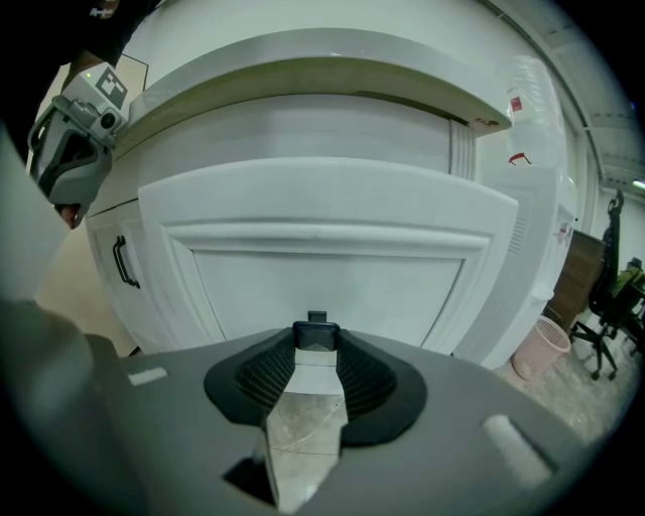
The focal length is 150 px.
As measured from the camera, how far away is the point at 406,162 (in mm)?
144

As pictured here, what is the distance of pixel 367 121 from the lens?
13.0cm

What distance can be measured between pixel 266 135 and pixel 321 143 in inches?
2.40

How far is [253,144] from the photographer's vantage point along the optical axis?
0.140 meters

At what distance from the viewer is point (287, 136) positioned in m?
0.136

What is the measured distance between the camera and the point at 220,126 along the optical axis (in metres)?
0.128

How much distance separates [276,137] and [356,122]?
3.43 inches

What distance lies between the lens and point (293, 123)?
130 mm

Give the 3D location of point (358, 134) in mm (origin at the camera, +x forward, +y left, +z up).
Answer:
(136, -43, 130)

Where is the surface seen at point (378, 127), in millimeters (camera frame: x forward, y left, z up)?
(132, -65, 140)

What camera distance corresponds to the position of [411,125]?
0.415ft

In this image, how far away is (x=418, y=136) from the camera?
0.131 metres

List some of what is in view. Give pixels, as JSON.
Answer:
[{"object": "small dark drawer handle", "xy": [317, 333]}]
